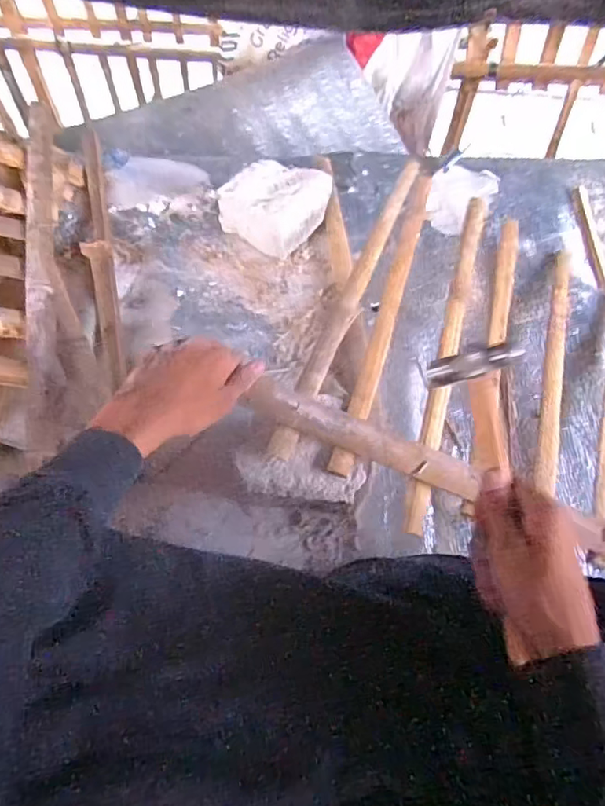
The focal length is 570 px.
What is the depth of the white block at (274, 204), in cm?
81.6
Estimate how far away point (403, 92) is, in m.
1.292
